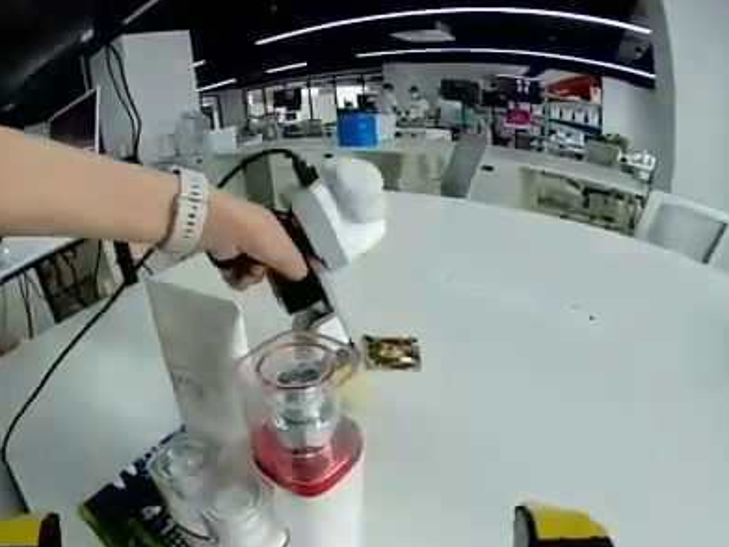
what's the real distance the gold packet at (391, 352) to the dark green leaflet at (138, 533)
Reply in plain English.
Approximately 30.3 centimetres.
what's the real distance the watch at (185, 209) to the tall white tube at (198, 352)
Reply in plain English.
Approximately 12.5 centimetres.
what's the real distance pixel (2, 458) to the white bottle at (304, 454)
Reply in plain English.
Approximately 36.8 centimetres.
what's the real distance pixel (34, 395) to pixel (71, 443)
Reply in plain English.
Approximately 12.8 centimetres.
